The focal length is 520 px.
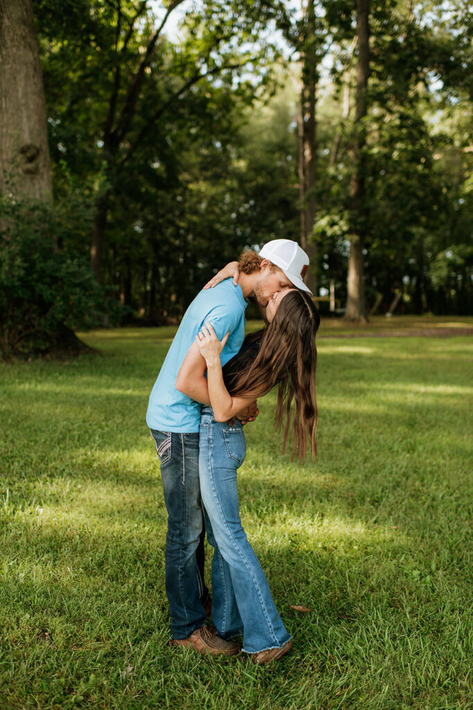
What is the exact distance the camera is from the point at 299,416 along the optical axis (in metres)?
2.38

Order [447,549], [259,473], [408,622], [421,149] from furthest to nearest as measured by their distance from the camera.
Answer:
[421,149], [259,473], [447,549], [408,622]

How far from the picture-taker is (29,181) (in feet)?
33.9

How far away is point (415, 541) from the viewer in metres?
3.57

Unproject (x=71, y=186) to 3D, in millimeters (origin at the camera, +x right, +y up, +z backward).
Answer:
(-3242, 3310, -10188)

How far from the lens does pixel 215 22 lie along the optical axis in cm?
1908

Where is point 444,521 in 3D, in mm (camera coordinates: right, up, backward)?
(1556, -1245, -3863)

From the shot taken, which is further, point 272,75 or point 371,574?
point 272,75

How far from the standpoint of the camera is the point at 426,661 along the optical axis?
238 centimetres

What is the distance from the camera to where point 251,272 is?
2355 mm

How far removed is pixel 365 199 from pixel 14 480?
824 inches

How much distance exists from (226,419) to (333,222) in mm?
20359

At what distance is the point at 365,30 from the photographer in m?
20.3

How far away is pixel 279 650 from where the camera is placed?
7.68 ft

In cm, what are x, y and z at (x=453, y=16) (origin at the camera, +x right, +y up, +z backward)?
(820, 1278, -1953)

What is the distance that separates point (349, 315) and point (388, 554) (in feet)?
73.7

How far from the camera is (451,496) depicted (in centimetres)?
431

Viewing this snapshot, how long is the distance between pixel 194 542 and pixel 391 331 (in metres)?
19.8

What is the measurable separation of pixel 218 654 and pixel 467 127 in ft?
84.1

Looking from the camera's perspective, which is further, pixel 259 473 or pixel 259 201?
pixel 259 201

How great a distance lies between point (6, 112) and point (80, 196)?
2206mm

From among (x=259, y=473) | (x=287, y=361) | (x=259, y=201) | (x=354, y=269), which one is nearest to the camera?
(x=287, y=361)

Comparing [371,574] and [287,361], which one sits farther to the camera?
[371,574]
